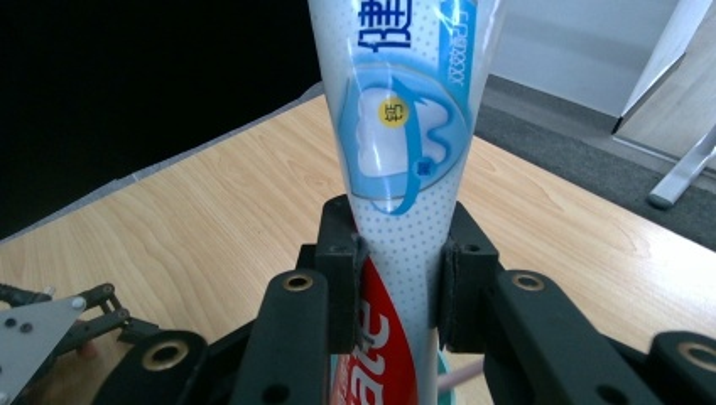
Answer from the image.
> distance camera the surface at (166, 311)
~32.4 cm
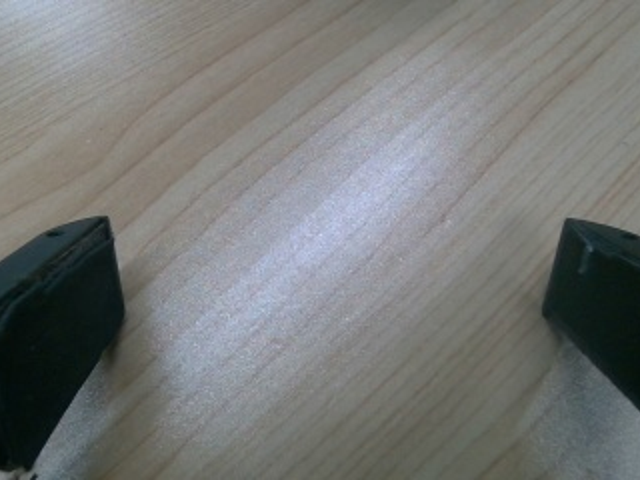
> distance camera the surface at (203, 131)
~11.3 cm
